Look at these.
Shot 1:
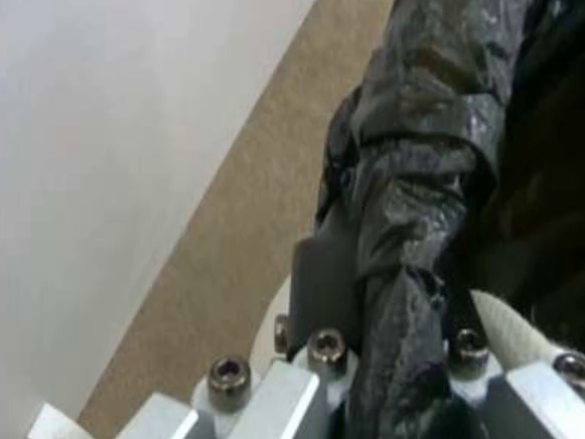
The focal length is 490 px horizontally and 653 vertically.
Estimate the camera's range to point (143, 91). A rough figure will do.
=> The camera is separated from point (143, 91) by 35 centimeters.
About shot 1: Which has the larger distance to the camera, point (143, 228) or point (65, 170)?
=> Of point (143, 228) and point (65, 170), the one farther from the camera is point (143, 228).
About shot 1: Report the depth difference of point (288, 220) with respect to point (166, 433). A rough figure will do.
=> The extra depth of point (288, 220) over point (166, 433) is 55 centimeters.
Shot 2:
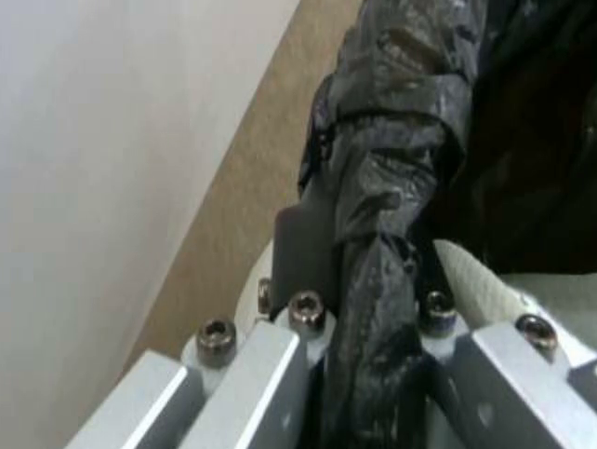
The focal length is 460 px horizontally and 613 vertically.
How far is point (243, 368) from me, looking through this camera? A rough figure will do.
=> From the viewpoint of this photo, point (243, 368) is 8 centimeters away.
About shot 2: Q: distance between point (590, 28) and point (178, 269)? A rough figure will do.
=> The real-world distance between point (590, 28) and point (178, 269) is approximately 44 centimeters.
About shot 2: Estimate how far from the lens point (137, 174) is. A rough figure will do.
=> Measured from the camera, point (137, 174) is 34 centimeters away.
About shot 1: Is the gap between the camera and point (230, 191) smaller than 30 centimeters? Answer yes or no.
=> no
